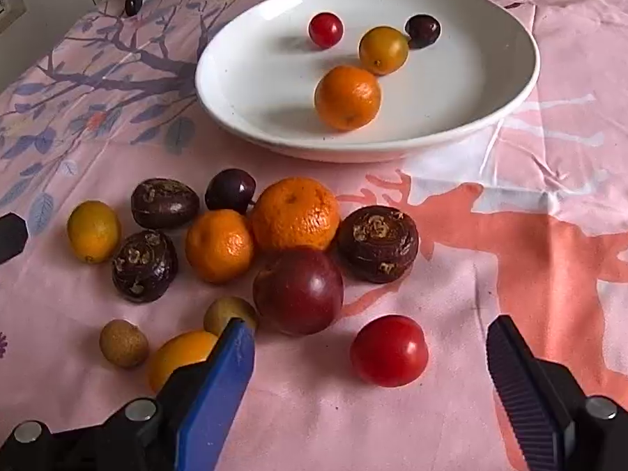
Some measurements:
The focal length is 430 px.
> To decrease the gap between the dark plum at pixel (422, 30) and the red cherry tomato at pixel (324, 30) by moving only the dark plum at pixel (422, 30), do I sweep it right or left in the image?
left
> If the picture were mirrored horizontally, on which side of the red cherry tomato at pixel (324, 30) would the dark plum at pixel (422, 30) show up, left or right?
left
